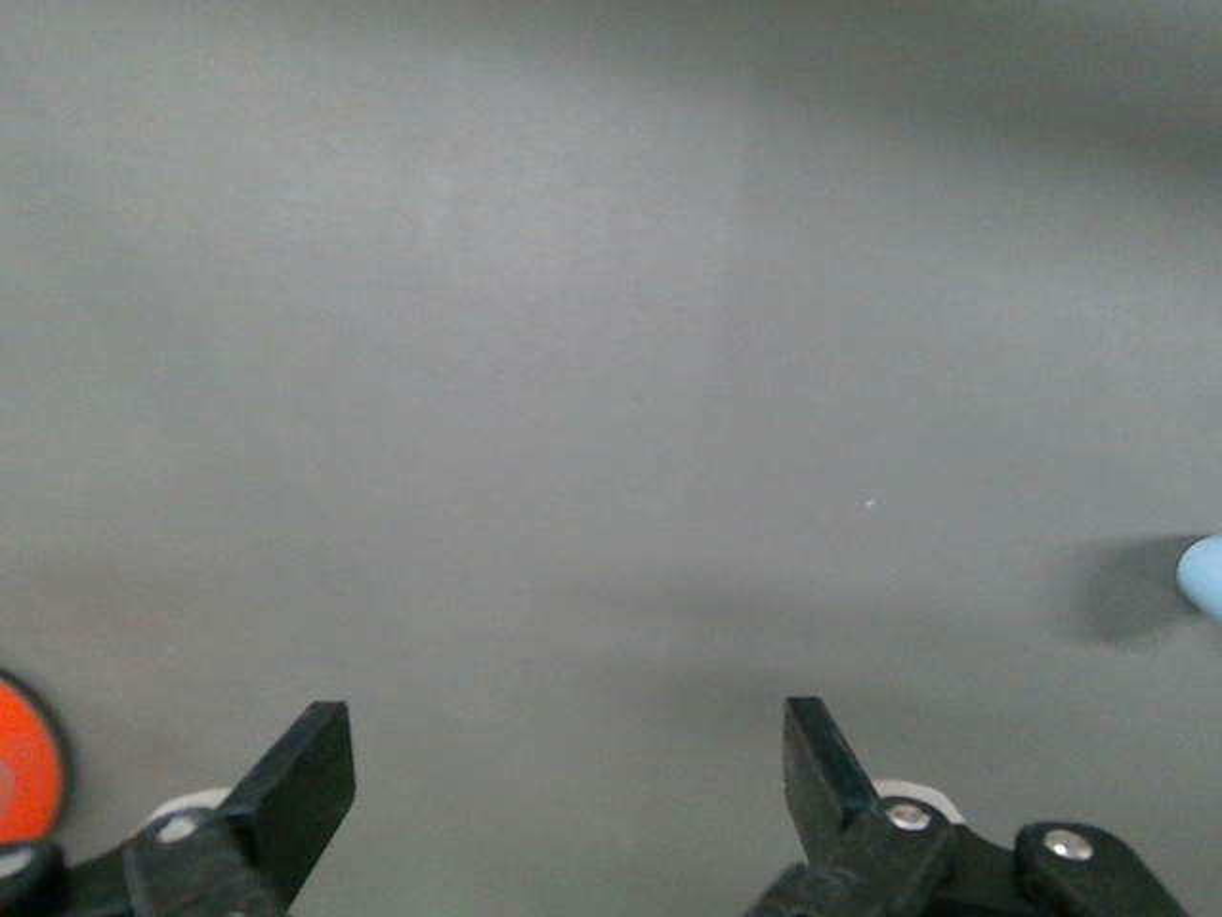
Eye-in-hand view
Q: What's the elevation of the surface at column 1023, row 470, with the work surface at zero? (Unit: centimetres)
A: Its height is 0.0 centimeters.
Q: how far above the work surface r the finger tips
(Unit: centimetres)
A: The drop is 39.2 centimeters.
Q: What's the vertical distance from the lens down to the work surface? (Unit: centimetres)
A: The camera is at 54.6 centimeters.
